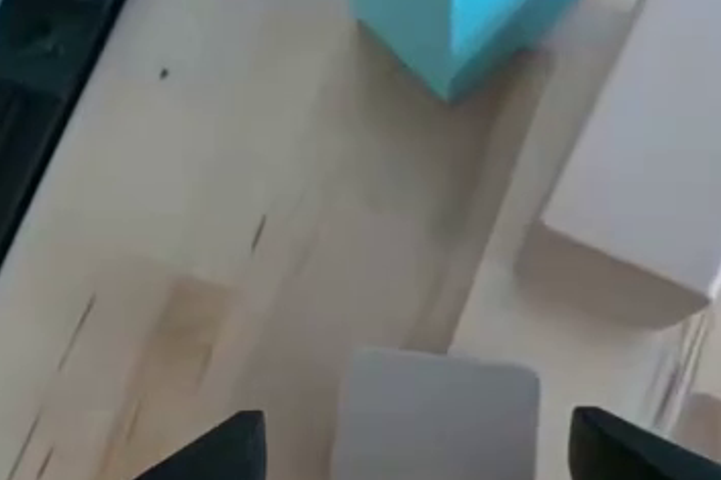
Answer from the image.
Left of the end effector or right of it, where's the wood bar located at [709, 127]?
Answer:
Right.
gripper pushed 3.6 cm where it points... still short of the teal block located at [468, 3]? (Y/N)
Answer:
N.
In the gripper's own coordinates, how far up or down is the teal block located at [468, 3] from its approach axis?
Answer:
Up by 66 mm.
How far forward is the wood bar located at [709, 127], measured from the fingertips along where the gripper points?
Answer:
9 mm.
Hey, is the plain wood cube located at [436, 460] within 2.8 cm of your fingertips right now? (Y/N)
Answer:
Y.
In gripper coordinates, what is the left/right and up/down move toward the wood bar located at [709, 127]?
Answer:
Right by 42 mm; up by 48 mm.
